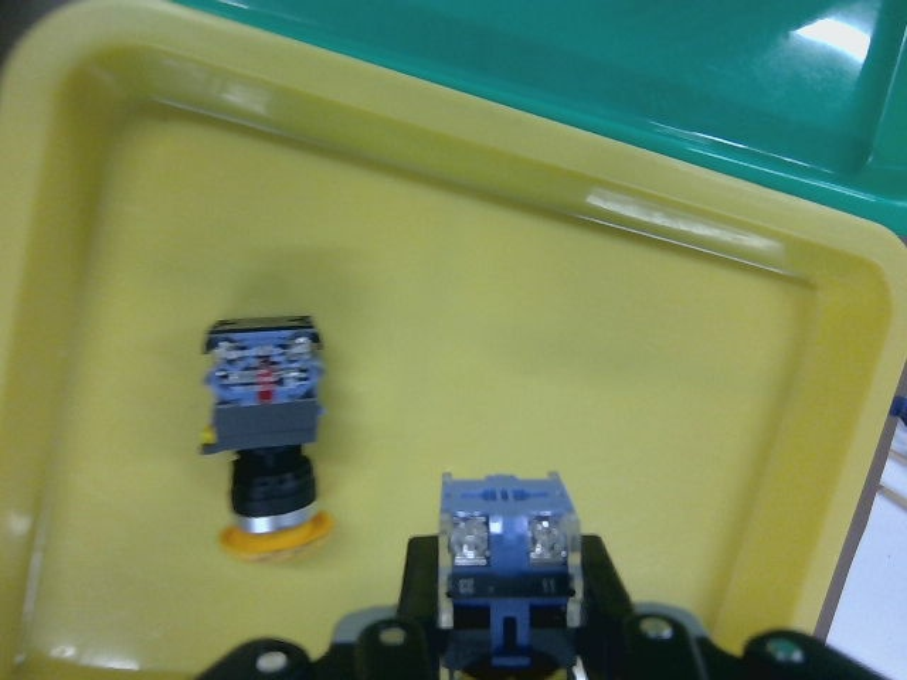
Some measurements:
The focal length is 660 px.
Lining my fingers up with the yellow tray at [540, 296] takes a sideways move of 0.7 in to the right.
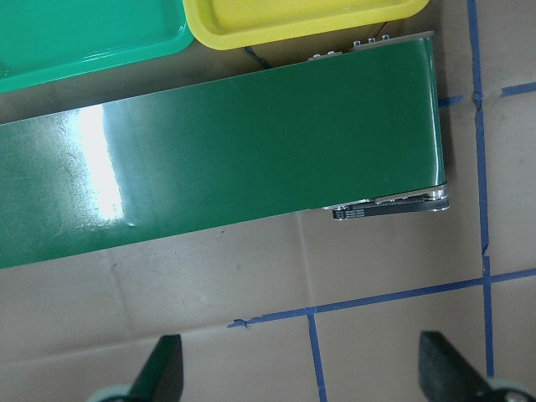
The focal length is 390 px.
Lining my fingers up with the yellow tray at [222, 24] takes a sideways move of 2.6 in to the left.
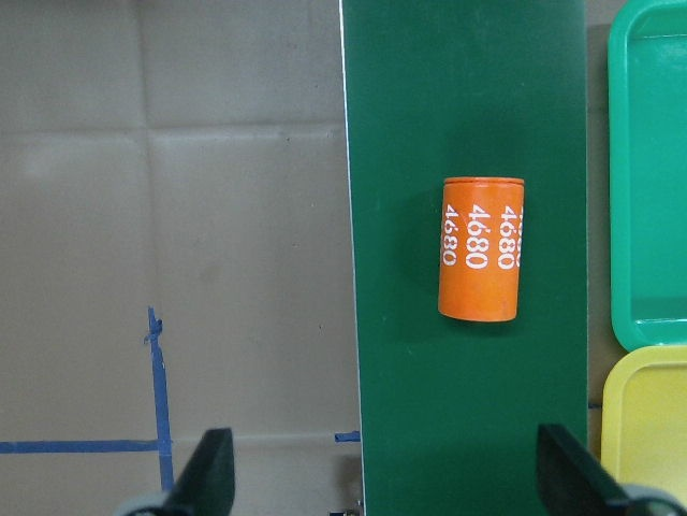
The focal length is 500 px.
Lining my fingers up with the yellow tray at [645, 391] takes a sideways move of 8.9 in to the right.
